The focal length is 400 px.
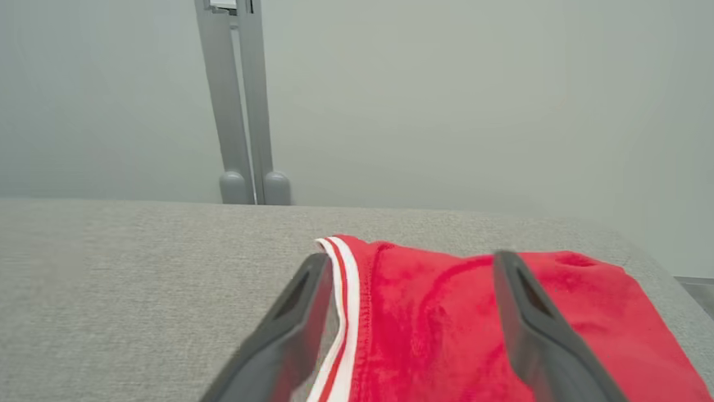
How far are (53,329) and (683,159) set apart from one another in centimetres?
83.8

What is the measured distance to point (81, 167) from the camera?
64.8 cm

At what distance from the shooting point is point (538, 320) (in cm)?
7.8

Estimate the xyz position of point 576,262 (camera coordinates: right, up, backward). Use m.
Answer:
(0.136, -0.038, -0.236)

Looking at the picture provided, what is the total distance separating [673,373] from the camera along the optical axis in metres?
0.167

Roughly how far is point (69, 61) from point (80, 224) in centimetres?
33.3

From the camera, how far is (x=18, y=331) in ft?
0.801

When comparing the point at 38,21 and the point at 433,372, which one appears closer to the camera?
the point at 433,372

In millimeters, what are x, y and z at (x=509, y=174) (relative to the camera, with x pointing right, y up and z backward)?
(258, 45, -666)

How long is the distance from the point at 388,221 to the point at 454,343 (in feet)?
0.687

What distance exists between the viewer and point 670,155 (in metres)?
0.628

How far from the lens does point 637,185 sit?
66.2cm

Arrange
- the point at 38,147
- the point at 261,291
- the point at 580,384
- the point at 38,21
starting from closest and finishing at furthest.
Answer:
1. the point at 580,384
2. the point at 261,291
3. the point at 38,21
4. the point at 38,147

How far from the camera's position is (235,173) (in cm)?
66.7

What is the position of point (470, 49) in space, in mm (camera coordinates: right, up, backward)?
(158, 210, -563)

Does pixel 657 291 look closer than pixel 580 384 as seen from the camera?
No

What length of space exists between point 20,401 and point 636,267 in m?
0.440

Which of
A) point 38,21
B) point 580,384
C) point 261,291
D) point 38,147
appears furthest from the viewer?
point 38,147

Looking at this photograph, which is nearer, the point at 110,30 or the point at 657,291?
the point at 657,291

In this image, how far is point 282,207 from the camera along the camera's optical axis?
0.398 meters

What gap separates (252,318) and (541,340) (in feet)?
0.715

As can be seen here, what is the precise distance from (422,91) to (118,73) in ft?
1.354

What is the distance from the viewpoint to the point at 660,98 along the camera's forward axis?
0.578m
